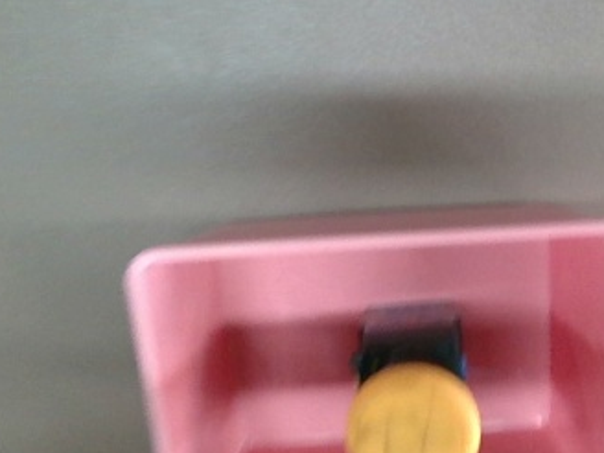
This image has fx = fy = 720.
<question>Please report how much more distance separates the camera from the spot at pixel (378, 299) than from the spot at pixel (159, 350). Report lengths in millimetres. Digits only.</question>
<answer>61</answer>
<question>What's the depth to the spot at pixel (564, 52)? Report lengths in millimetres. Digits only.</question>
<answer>251</answer>
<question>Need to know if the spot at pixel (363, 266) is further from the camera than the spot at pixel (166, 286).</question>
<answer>yes</answer>
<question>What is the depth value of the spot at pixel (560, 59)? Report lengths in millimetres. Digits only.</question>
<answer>252</answer>
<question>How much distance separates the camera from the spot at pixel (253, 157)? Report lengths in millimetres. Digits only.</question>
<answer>270</answer>
